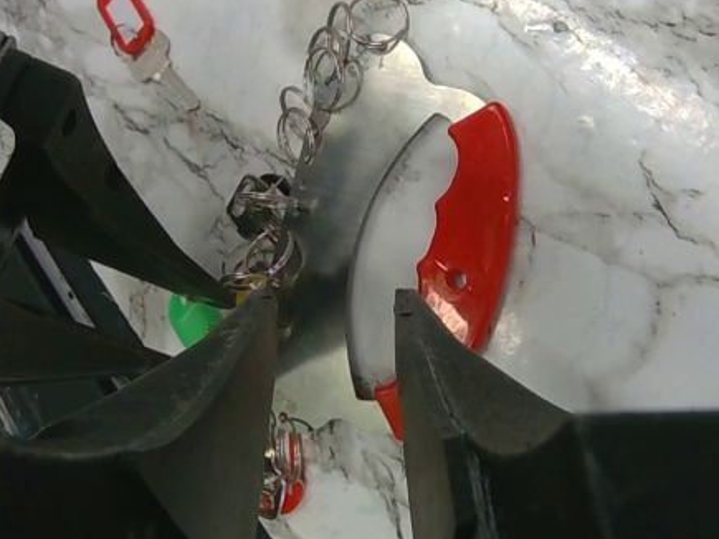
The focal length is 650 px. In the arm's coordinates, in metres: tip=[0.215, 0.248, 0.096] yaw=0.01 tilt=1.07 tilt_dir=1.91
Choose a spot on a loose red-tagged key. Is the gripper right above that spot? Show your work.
Loose red-tagged key: pixel (128, 15)
Going straight down, the gripper lands at: (460, 298)
Error right in the picture ≈ -0.166 m
Error up in the picture ≈ 0.136 m
Picture right, in the arm's axes = (cos(yaw), sin(yaw)) = (cos(0.01), sin(0.01)) = (1.000, 0.010)
Picture up, in the arm's axes = (-sin(yaw), cos(yaw)) = (-0.010, 1.000)
Move = error right × picture right + error up × picture up = -0.166 × (1.000, 0.010) + 0.136 × (-0.010, 1.000) = (-0.167, 0.134) m
Target = tip + move = (0.215, 0.248) + (-0.167, 0.134) = (0.048, 0.382) m
Length of the move = √((-0.167)² + 0.134²) = 0.214 m
Lined up (within 0.02 m)? 0.214 ≥ 0.02, so no
